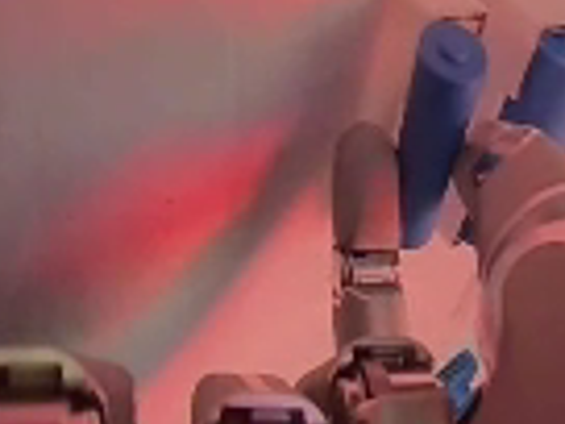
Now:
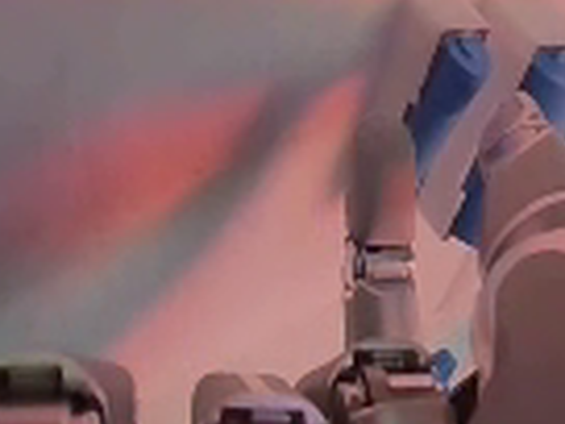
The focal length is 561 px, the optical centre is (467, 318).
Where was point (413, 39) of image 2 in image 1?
[401, 32]
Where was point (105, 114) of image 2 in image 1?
[60, 156]
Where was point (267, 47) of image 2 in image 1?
[240, 61]
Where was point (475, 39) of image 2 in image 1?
[469, 26]
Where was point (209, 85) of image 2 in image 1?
[176, 109]
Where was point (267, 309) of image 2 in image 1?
[272, 337]
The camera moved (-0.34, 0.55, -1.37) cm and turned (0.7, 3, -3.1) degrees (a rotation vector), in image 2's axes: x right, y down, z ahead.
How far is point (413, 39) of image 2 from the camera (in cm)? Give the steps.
Same point in image 1: (401, 32)
Lens distortion: too large to triangulate
Depth by eye ≈ 12.5 cm
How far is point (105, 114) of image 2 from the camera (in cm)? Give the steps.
Same point in image 1: (60, 156)
Lens distortion: too large to triangulate
Depth by eye ≈ 8.4 cm
